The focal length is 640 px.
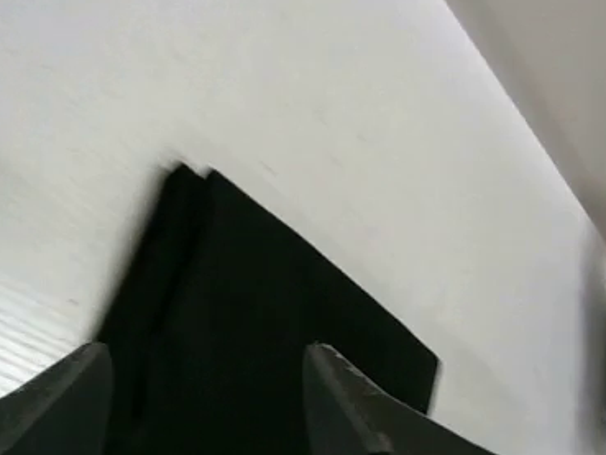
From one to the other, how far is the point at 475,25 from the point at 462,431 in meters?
0.36

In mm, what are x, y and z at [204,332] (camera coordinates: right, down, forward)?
(-45, 48, 287)

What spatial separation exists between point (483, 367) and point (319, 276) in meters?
0.22

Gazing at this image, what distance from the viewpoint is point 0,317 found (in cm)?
22.2

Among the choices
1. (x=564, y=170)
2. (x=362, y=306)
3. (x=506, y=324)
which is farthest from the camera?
(x=564, y=170)

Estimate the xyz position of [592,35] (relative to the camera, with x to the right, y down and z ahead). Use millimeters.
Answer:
(254, -168, 618)

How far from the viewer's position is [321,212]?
38.4cm

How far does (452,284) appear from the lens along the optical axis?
1.617 ft

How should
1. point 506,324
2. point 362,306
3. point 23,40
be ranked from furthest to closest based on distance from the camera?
1. point 506,324
2. point 362,306
3. point 23,40

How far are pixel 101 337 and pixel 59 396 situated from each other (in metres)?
0.15

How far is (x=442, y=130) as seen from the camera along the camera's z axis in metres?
0.53

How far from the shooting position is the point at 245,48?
1.177 feet

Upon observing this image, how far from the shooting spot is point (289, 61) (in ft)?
1.27

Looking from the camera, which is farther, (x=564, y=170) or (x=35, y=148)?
(x=564, y=170)

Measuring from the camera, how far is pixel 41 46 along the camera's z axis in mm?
259

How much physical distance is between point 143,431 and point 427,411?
0.750 ft

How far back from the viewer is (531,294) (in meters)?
0.61

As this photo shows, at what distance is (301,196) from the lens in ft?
1.22

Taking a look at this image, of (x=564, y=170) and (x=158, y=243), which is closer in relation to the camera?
(x=158, y=243)

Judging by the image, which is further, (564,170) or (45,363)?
(564,170)

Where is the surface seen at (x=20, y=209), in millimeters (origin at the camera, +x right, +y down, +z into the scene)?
(-109, -7, 237)

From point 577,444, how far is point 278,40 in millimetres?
493

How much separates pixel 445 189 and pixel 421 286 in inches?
3.65
